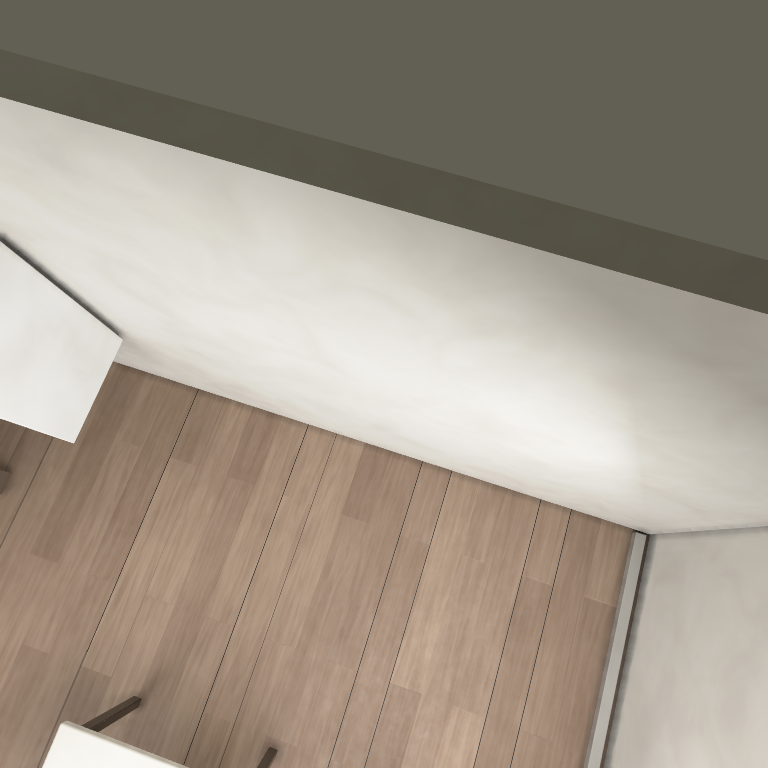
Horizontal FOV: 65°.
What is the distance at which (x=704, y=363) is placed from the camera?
123.4 cm

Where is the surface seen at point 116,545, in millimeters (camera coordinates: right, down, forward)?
(-1533, 926, 3421)

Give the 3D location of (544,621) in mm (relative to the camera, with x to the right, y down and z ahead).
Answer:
(885, 1310, 3293)

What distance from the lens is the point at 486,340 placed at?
58.64 inches

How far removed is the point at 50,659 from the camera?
3260 mm

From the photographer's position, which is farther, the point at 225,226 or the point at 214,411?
the point at 214,411

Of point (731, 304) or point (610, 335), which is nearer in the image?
point (731, 304)

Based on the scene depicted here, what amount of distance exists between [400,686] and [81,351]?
2.34m

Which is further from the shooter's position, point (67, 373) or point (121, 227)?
point (67, 373)

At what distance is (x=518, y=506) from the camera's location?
11.363ft

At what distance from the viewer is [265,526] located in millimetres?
3444

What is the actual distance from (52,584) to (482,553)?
243.5 cm

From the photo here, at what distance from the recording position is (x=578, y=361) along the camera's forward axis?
1.43 m

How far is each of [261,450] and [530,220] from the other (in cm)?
278.9

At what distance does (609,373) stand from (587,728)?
2.57 metres

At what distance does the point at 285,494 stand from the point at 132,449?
96.6 centimetres

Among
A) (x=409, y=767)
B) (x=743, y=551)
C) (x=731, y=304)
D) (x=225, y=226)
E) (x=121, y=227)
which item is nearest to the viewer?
(x=731, y=304)

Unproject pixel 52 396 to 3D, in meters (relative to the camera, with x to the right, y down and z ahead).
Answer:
(-1.367, 0.052, 2.462)

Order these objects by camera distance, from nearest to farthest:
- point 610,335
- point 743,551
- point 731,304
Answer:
point 731,304 → point 610,335 → point 743,551

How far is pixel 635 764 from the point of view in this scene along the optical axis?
2.79m

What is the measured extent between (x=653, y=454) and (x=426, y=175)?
1.33 m

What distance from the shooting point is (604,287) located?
108.0 centimetres

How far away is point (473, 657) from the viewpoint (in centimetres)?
324.6
